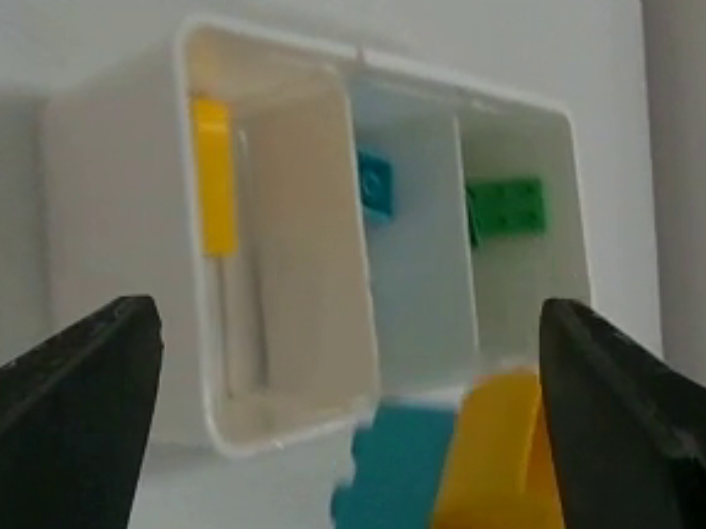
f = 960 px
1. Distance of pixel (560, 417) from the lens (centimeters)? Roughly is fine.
14 cm
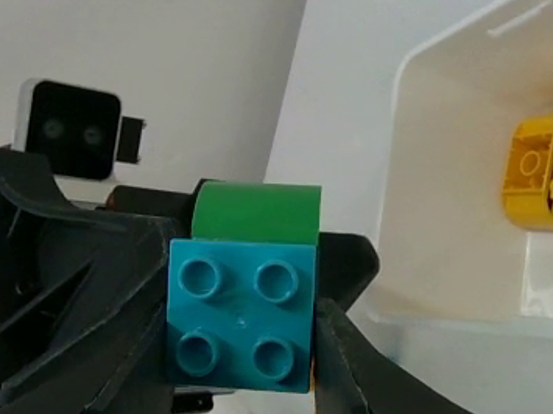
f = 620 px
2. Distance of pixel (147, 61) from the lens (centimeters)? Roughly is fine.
77 cm
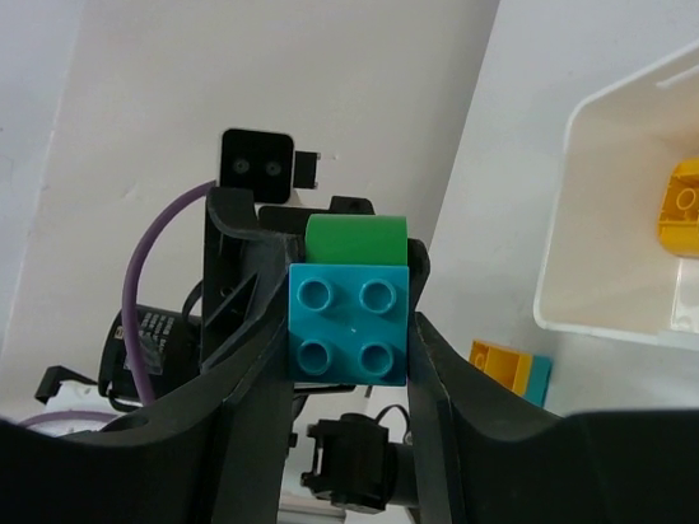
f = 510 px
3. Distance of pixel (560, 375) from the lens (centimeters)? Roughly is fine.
40 cm
